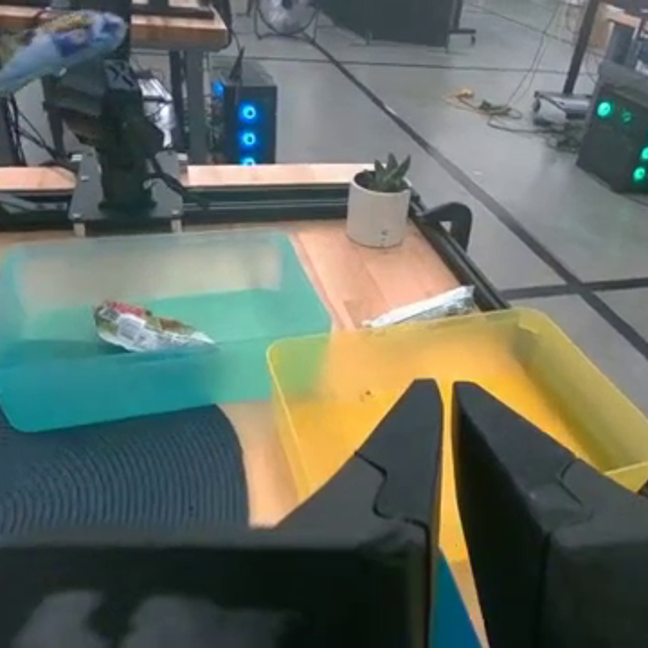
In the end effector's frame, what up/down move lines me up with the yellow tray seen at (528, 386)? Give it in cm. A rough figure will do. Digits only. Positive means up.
-19

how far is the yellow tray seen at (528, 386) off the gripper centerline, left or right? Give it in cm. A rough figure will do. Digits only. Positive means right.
12

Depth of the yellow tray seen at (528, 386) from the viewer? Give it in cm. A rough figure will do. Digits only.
54

